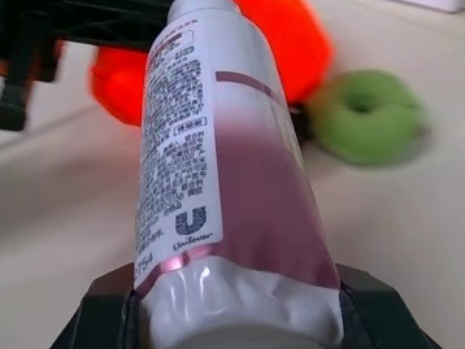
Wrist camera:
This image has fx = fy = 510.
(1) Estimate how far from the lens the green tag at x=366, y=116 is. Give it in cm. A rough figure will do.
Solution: Estimated at 24 cm.
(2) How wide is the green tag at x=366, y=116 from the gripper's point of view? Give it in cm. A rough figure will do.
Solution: My estimate is 5 cm.
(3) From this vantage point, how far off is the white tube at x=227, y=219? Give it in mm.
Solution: That's 77 mm.
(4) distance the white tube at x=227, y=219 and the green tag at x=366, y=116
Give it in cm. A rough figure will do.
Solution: About 19 cm.
